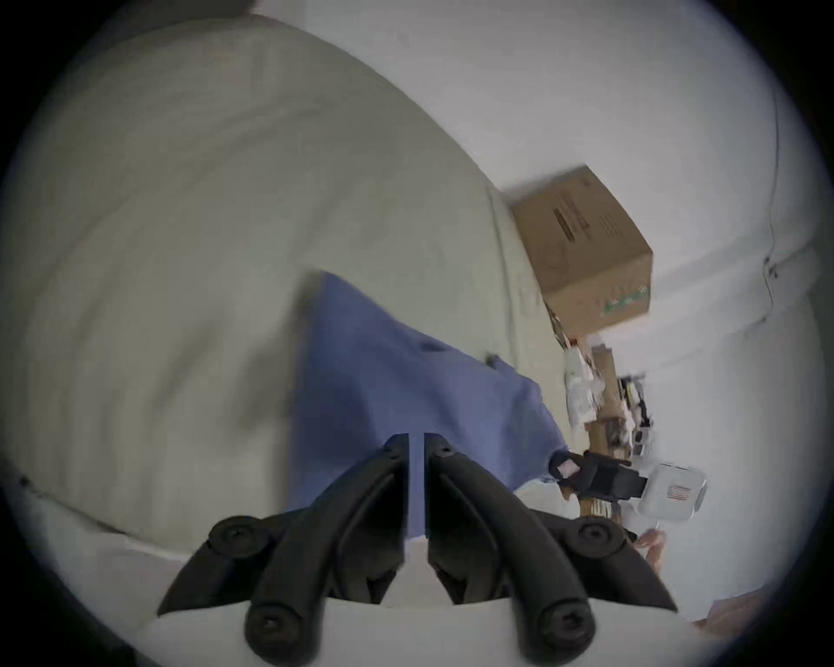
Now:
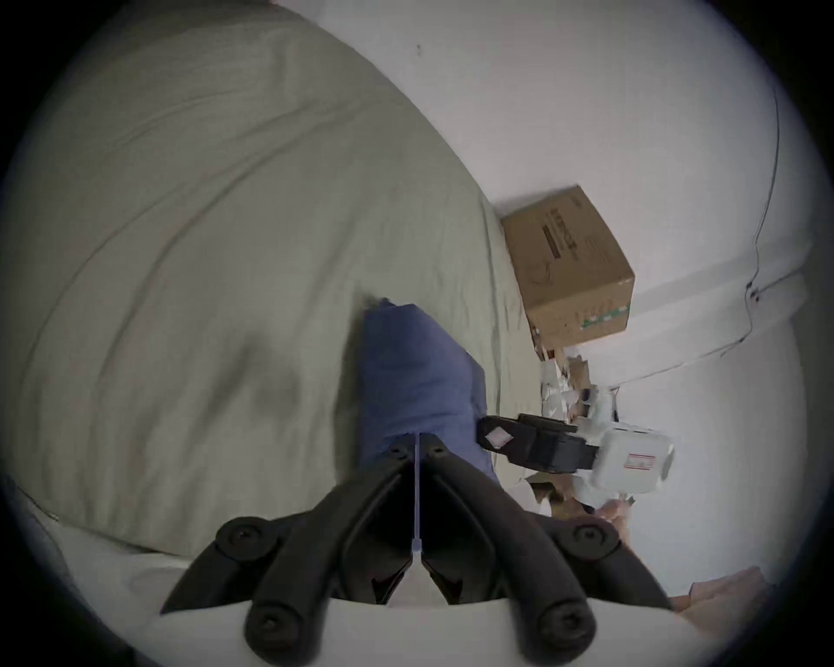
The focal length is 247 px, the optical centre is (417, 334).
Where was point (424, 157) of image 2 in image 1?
[420, 145]
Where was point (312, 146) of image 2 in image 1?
[293, 136]
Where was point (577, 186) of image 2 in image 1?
[585, 166]
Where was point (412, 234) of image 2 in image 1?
[408, 217]
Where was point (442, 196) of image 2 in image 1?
[442, 181]
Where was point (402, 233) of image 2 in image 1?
[396, 216]
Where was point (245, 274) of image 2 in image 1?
[214, 260]
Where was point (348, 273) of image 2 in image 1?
[330, 255]
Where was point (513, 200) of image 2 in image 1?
[521, 186]
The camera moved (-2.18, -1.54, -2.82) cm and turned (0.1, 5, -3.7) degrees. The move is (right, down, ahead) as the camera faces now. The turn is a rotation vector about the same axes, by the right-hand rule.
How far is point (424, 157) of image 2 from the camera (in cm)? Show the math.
In image 1: (420, 145)
Lens distortion: too large to triangulate
Depth by eye ≈ 50.4 cm
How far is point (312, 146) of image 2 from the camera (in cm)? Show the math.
In image 1: (293, 136)
Lens distortion: too large to triangulate
Depth by eye ≈ 21.2 cm
